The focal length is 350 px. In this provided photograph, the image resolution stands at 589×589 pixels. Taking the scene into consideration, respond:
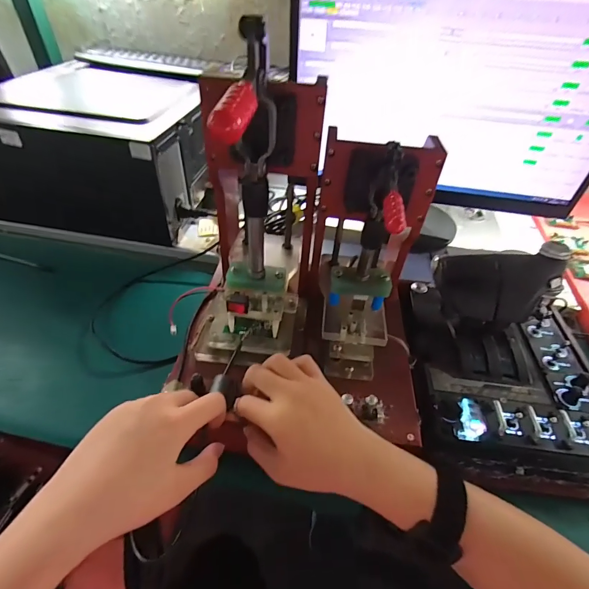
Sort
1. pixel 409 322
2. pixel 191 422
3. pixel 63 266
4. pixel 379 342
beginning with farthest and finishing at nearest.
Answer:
pixel 63 266 > pixel 409 322 > pixel 379 342 > pixel 191 422

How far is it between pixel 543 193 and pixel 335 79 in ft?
1.282

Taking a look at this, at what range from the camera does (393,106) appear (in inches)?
21.54

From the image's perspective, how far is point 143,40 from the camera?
0.772 meters

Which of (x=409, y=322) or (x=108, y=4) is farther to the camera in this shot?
(x=108, y=4)

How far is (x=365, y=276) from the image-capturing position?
0.353 metres

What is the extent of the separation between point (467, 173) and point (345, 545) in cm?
69.3

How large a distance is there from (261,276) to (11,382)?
325mm

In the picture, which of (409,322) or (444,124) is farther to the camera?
(444,124)

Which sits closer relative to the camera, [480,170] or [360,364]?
[360,364]

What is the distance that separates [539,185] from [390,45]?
0.332 metres

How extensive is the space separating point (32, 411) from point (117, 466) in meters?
0.251

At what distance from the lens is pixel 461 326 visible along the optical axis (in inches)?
16.91

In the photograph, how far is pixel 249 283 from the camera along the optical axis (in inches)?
14.51

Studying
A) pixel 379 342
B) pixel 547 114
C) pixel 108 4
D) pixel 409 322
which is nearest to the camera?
pixel 379 342

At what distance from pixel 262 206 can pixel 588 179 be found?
1.820 ft

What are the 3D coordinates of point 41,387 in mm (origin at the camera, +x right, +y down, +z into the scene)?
(-297, 110, 411)

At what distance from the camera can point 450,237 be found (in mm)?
669

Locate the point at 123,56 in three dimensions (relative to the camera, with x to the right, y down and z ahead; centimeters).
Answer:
(-35.2, -48.8, 71.9)

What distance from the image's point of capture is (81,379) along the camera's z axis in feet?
1.402

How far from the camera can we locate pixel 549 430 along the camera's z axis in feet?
1.137

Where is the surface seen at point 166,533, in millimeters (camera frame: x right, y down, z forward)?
(-195, 362, 532)

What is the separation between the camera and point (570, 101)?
0.493m
